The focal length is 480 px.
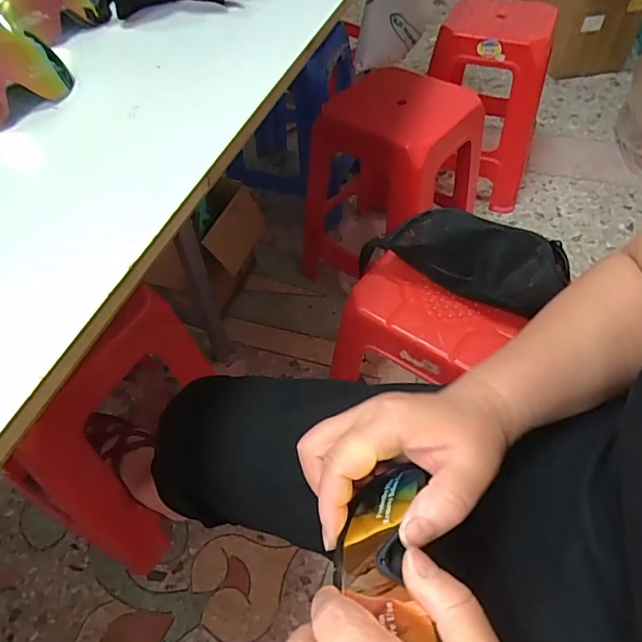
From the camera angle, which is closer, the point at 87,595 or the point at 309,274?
the point at 87,595

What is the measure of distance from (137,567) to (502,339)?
75.7 cm

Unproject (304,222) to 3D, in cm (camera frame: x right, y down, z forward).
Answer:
(-4.5, -27.5, 133.1)

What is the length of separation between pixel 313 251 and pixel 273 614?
0.880m

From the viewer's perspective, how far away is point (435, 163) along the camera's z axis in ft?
3.259

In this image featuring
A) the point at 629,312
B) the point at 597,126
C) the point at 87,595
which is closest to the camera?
the point at 629,312

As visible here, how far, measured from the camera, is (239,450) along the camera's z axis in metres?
0.481

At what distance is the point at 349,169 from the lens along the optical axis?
1.232 m

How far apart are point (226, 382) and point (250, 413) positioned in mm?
40

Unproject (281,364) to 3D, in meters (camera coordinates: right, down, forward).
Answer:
(-0.096, 0.106, 1.164)

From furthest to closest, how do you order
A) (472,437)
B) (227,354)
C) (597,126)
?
(597,126)
(227,354)
(472,437)

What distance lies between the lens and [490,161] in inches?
51.84

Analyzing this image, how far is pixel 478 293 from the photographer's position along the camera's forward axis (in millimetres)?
668

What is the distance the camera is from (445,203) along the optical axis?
49.15 inches

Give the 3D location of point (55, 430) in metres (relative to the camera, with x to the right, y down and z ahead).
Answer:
(-0.354, 0.147, 0.639)

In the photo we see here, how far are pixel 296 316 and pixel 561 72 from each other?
1.452 m

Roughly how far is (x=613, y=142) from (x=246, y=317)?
4.693 feet

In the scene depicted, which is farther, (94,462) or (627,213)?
(627,213)

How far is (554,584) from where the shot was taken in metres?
0.255

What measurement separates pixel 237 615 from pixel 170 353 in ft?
1.576

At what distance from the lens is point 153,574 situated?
87.7cm

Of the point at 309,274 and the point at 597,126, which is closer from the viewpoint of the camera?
the point at 309,274

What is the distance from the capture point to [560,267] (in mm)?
636
